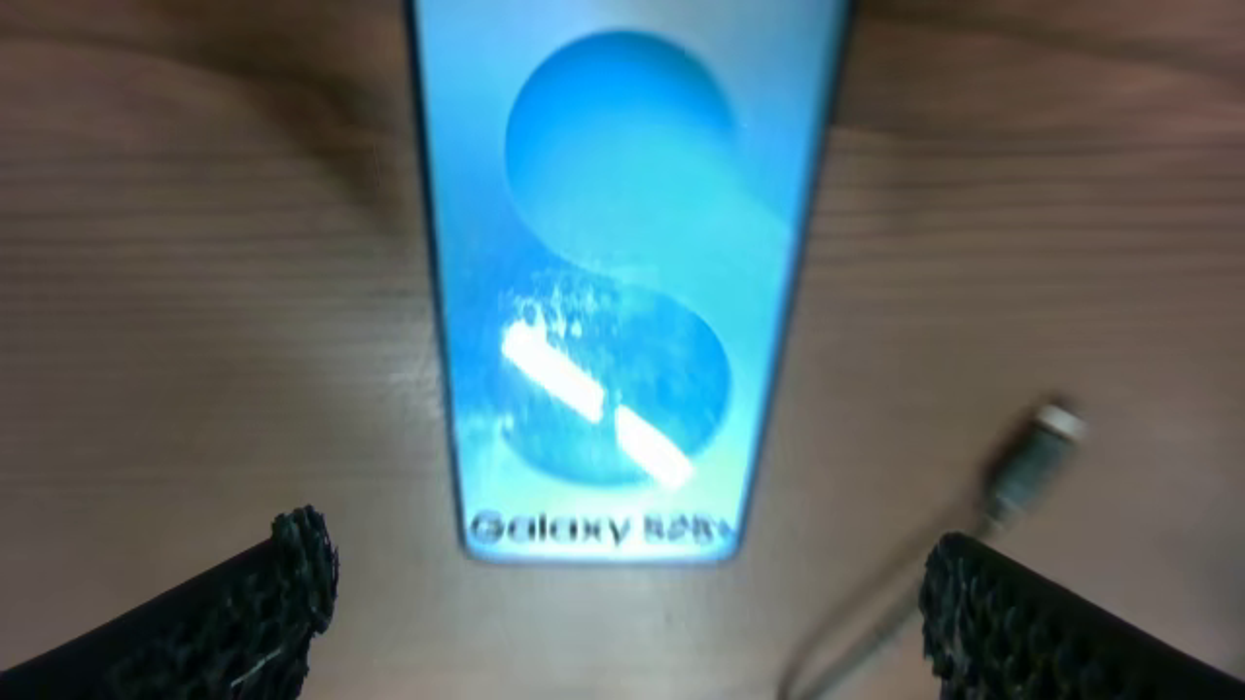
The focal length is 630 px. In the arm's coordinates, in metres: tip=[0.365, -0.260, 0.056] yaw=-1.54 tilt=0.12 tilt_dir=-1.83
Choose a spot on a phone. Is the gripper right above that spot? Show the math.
Phone: pixel (625, 113)
Going straight down, the gripper lands at: (597, 394)
Gap right in the picture: about 0.006 m
Gap up in the picture: about 0.059 m
Picture right, in the arm's axes = (cos(yaw), sin(yaw)) = (cos(-1.54), sin(-1.54)) = (0.031, -1.000)
Picture up, in the arm's axes = (-sin(yaw), cos(yaw)) = (1.000, 0.031)
Move = gap right * picture right + gap up * picture up = 0.006 * (0.031, -1.000) + 0.059 * (1.000, 0.031) = (0.059, -0.004) m
Target = tip + move = (0.365, -0.260) + (0.059, -0.004) = (0.424, -0.264) m
Distance to move = sqrt(0.059^2 + (-0.004)^2) = 0.059 m
Lined up (within 0.02 m)? 0.059 >= 0.02, so no
